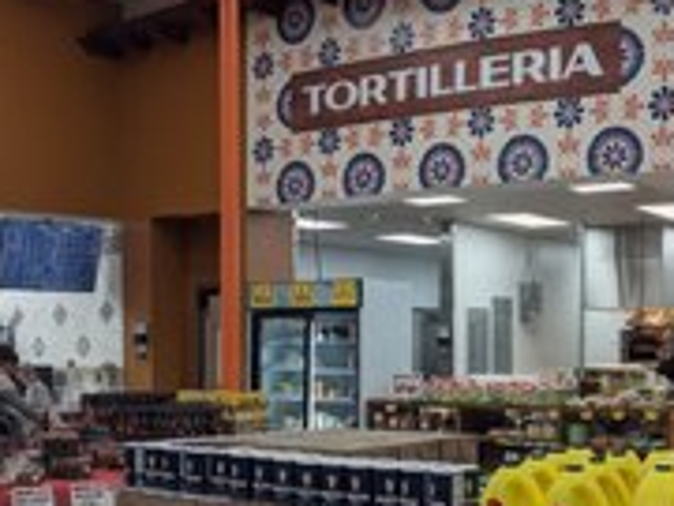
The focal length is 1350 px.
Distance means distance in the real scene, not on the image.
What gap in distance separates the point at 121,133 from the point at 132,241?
108 cm

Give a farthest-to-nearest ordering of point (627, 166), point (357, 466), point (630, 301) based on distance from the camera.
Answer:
point (630, 301)
point (627, 166)
point (357, 466)

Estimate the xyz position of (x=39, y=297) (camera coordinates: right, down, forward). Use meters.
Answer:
(-2.91, 0.45, 13.45)

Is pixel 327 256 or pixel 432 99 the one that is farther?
pixel 327 256

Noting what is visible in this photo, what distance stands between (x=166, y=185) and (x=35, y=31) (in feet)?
6.05

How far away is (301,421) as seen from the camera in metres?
11.7

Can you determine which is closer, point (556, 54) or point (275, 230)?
point (556, 54)

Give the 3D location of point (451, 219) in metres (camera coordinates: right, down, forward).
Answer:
(1.03, -0.29, 12.15)

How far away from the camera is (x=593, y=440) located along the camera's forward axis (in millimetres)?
8758

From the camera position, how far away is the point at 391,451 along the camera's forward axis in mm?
4342

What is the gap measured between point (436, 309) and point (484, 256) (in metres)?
1.12

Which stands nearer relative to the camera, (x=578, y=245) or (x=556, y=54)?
(x=556, y=54)

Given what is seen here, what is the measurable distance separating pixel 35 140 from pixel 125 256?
58.5 inches

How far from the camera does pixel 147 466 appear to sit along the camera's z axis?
4.25 metres

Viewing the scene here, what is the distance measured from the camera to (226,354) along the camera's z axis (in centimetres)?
1102

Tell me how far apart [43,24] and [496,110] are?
474cm

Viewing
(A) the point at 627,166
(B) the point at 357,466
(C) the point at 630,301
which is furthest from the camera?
(C) the point at 630,301

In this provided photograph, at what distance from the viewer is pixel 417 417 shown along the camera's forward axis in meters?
9.68

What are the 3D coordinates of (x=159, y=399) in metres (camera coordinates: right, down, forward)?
(-1.33, 1.11, 10.23)

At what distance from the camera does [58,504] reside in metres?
7.58

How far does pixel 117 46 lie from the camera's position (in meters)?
13.3

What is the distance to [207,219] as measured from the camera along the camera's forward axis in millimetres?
13439

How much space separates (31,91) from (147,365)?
9.40 ft
